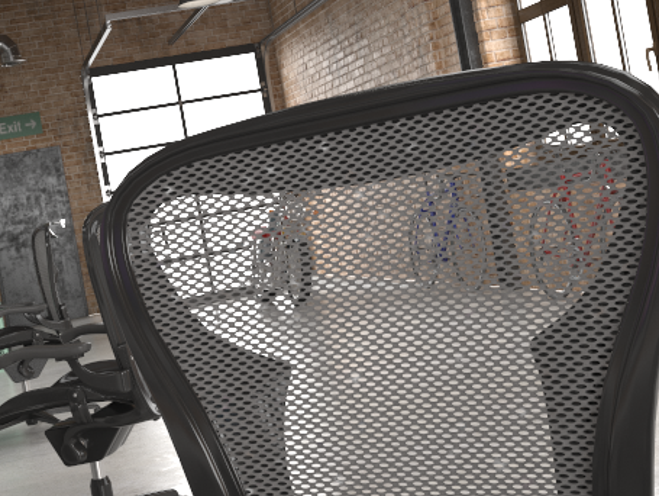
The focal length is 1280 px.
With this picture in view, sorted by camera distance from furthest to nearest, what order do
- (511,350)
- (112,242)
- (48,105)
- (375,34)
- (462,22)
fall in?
(48,105) > (375,34) > (462,22) > (112,242) > (511,350)

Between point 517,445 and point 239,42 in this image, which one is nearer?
point 517,445

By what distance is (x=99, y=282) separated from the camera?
3733 millimetres

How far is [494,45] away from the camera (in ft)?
32.4

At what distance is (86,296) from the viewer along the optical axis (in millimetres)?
15397

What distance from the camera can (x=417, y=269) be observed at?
1238mm

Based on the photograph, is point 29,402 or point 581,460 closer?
point 581,460

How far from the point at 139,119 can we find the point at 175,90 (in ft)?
1.91

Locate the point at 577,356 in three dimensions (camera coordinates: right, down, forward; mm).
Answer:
(214, 93, 1152)

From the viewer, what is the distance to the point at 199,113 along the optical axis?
1578cm

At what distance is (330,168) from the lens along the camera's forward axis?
1.28 meters

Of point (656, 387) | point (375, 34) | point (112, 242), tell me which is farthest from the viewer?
point (375, 34)

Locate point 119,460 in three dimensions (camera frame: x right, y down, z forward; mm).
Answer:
(-910, 919, 5531)

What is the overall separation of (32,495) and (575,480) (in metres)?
4.22

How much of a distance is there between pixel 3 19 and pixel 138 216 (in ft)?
47.8

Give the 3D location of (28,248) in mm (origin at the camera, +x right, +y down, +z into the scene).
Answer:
(-3618, 13, 15168)

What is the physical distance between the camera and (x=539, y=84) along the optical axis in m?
1.16

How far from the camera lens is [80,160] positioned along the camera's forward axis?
1538 cm

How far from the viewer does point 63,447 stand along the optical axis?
3.87 meters

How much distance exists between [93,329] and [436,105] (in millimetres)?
3201

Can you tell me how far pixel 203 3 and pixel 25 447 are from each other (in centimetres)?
533

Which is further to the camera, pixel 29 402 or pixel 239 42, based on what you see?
pixel 239 42

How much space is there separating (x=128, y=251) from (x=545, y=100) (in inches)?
17.8
